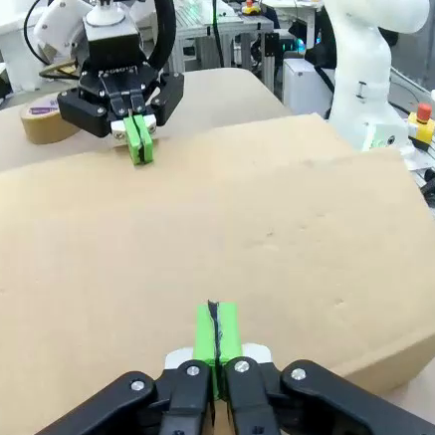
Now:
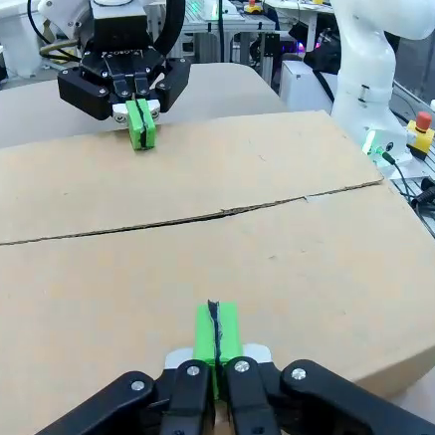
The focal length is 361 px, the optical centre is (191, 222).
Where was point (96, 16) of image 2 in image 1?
[89, 38]
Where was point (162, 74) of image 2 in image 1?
[158, 88]
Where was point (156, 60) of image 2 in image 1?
[151, 76]
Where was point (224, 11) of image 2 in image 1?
[222, 14]
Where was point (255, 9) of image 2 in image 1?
[253, 10]
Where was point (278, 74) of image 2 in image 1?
[280, 72]
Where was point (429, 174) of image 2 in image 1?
[432, 165]
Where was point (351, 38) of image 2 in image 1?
[346, 35]
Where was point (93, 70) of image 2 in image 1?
[90, 89]
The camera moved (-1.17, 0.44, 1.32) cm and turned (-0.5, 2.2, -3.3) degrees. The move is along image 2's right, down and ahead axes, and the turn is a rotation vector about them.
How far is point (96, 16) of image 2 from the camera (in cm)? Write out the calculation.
Same point in image 1: (89, 38)
Lens distortion: too large to triangulate
Estimated depth ~ 28.1 cm
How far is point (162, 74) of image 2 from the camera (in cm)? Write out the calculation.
Same point in image 1: (158, 88)
Lens distortion: too large to triangulate
Estimated depth ~ 31.8 cm
